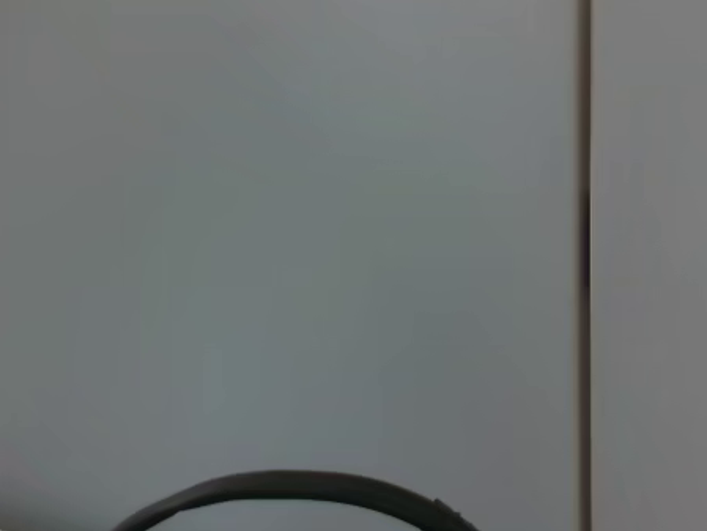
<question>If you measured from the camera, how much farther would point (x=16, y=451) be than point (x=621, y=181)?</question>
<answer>Something like 18.8 cm.</answer>
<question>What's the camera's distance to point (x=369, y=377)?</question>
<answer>47.3 cm from the camera.</answer>
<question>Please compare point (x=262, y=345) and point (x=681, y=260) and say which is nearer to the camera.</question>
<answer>point (x=681, y=260)</answer>
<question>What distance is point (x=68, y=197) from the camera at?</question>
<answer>Looks like 54.5 cm.</answer>
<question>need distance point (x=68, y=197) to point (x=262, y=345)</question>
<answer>14.9 cm</answer>
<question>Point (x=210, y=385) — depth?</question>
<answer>The camera is 51.8 cm from point (x=210, y=385).</answer>
